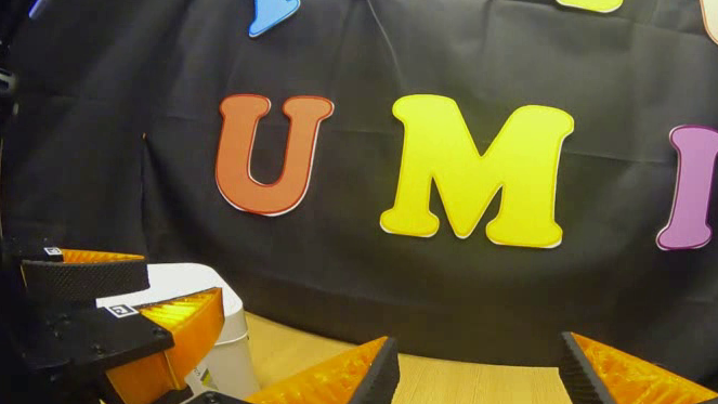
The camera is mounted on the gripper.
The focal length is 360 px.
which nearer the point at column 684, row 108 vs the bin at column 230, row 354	The bin at column 230, row 354.
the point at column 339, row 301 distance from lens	74.1 cm.
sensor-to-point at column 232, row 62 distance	84.6 cm.
